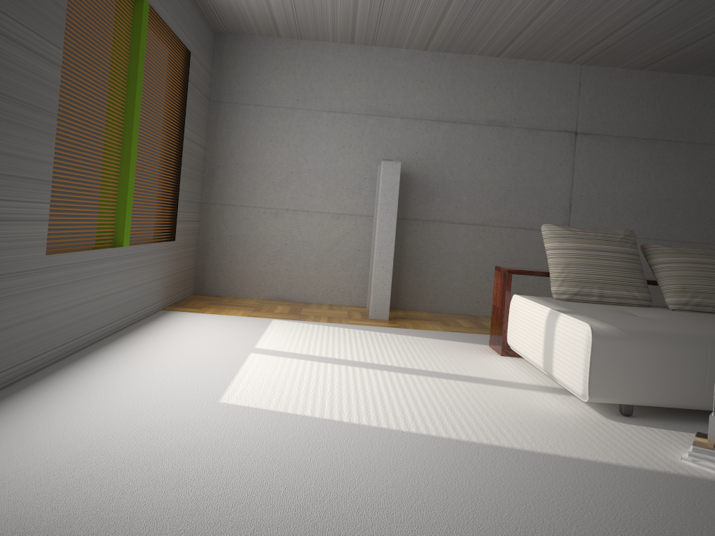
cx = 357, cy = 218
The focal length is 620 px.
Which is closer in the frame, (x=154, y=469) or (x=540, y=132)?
(x=154, y=469)

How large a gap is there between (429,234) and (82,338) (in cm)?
435

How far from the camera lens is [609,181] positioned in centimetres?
753

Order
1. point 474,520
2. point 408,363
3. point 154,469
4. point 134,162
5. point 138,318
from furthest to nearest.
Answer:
point 138,318 > point 134,162 > point 408,363 > point 154,469 > point 474,520

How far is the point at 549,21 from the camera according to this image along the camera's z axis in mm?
6139

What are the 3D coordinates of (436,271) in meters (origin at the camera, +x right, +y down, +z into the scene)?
(0.95, 0.63, 7.46)

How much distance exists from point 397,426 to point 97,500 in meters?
1.47

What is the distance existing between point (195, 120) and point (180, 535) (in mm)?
5416

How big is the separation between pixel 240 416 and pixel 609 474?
1703mm

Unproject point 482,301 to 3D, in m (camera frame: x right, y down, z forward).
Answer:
(1.51, 1.01, 7.47)

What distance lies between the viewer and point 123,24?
15.6 ft

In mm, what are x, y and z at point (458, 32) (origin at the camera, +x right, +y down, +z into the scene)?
(1092, -2017, 6683)

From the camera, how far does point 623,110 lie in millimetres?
7542

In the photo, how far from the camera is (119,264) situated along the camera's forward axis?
4.71 m

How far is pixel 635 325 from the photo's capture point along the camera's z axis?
3642mm

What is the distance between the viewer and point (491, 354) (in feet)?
16.8

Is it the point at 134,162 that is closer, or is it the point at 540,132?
the point at 134,162

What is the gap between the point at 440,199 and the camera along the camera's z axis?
24.5 feet

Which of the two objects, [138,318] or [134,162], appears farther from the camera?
[138,318]

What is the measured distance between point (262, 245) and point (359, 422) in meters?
4.52

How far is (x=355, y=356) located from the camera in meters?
4.58

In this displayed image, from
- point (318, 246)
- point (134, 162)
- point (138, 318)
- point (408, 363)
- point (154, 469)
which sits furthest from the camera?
point (318, 246)

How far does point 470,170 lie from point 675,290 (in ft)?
10.3
